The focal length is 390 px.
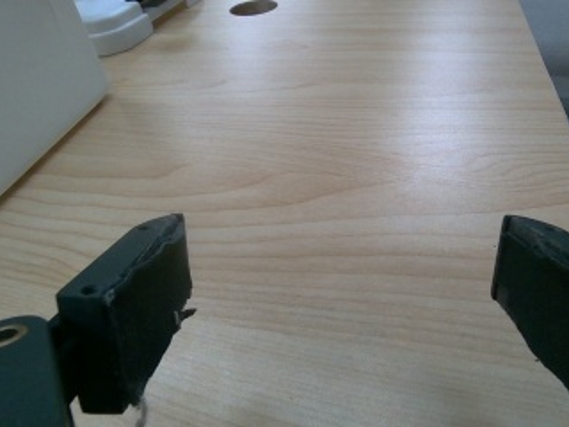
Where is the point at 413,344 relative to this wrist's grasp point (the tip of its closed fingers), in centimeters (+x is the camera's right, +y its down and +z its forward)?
(2.9, 4.0, 2.3)

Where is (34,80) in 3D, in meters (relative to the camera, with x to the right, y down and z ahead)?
(-0.157, -0.084, 0.253)

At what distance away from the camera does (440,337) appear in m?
0.135

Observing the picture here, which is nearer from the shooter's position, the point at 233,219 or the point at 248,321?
the point at 248,321

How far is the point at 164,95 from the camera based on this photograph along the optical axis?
0.316 metres

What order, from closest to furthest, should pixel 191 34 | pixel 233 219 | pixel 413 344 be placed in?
pixel 413 344
pixel 233 219
pixel 191 34

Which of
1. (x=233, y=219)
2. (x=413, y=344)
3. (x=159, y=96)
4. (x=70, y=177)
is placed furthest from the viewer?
(x=159, y=96)

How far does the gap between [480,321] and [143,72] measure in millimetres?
338

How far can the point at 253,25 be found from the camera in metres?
0.407

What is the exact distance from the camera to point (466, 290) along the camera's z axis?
0.147 meters

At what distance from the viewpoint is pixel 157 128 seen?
279 millimetres

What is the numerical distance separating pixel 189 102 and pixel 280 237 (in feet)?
0.551

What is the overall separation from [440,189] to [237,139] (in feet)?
0.432

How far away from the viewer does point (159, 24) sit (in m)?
0.443

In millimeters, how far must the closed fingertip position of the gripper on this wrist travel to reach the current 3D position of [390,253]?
65

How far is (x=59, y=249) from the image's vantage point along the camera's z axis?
0.201 meters

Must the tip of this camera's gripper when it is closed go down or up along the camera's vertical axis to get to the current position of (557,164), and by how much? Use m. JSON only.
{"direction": "up", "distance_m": 0.032}

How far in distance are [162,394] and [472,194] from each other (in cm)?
16.1

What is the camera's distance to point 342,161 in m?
0.222

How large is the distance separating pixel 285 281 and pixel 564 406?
10.5 cm

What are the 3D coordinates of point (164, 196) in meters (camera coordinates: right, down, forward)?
(-0.067, -0.009, 0.222)

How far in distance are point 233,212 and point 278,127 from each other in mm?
82

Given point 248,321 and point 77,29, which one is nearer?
point 248,321

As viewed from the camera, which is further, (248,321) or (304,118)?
(304,118)

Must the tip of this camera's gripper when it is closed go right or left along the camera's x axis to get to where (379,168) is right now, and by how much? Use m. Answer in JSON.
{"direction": "right", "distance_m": 0.037}

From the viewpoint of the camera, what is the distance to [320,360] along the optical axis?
13.6 cm

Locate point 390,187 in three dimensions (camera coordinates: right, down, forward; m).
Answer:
(0.055, -0.013, 0.198)
